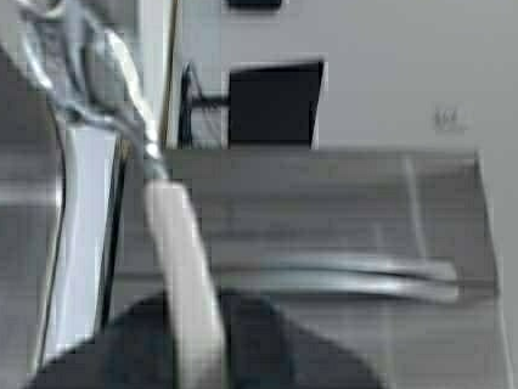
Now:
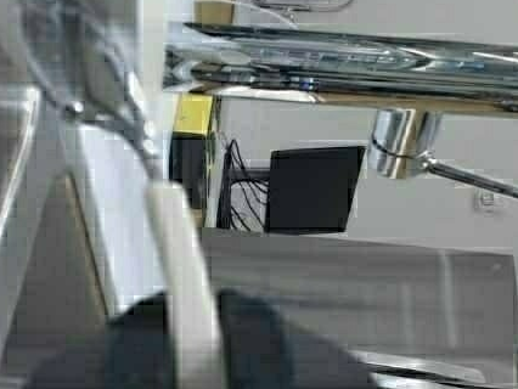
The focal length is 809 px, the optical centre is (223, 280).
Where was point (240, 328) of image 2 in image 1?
on the gripper
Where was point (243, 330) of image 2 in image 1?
on the gripper
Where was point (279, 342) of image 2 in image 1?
on the gripper
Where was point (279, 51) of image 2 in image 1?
out of view
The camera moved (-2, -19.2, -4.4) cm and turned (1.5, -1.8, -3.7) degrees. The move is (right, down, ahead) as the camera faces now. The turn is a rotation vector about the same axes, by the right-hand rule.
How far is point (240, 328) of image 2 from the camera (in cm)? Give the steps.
Match in image 1: it moves with the camera, so can't triangulate
Depth by eye ≈ 10.9 cm
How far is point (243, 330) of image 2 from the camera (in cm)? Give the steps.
Match in image 1: it moves with the camera, so can't triangulate
Depth by eye ≈ 10.9 cm
